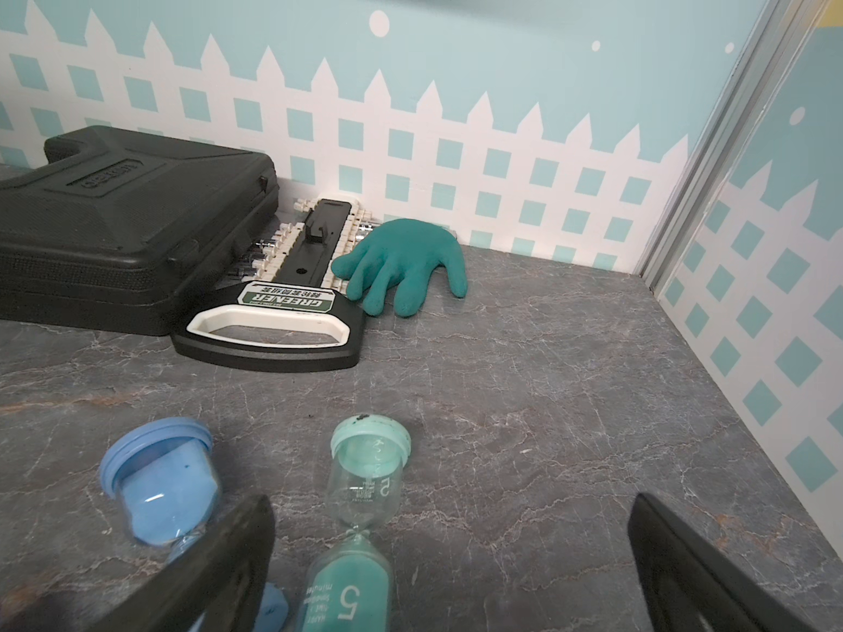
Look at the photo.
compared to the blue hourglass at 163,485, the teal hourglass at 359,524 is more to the right in this shot.
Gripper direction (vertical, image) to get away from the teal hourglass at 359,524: up.
